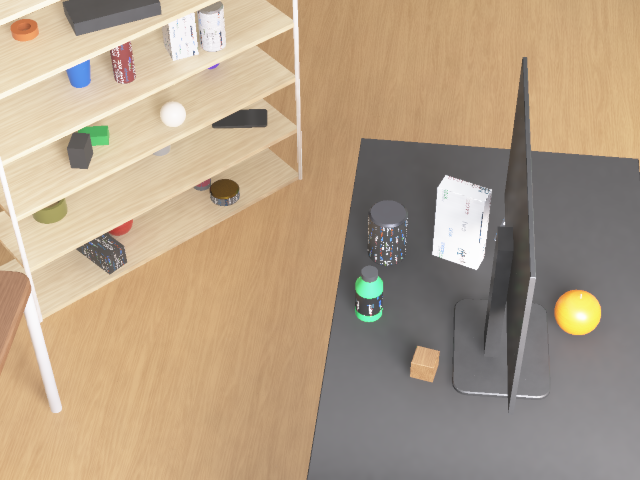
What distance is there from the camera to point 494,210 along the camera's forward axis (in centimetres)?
244.2

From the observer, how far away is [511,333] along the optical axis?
193.3cm

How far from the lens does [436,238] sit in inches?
91.38

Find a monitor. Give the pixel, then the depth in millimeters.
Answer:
[509, 290], 2022 millimeters

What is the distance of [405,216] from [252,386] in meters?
0.914

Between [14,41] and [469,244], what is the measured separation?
121.7cm

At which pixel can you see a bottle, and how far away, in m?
(369,295), 2.188 m

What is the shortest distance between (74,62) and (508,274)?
4.085 ft

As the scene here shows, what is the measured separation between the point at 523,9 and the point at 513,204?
7.409 feet

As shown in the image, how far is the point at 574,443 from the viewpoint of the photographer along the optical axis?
2.044 meters

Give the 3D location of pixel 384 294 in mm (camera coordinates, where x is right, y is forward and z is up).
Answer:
(121, 2286, -102)

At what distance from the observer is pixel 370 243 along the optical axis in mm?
2317

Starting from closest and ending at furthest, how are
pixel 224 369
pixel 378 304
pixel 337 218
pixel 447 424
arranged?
pixel 447 424, pixel 378 304, pixel 224 369, pixel 337 218

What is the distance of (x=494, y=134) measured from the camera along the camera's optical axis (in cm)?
369.3

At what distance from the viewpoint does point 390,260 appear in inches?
91.43

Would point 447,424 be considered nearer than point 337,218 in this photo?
Yes

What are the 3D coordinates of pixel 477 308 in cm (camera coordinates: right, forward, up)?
(29.0, 224.5, -12.6)

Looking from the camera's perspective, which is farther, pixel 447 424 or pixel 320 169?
pixel 320 169

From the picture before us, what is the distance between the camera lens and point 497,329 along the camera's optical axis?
2110mm
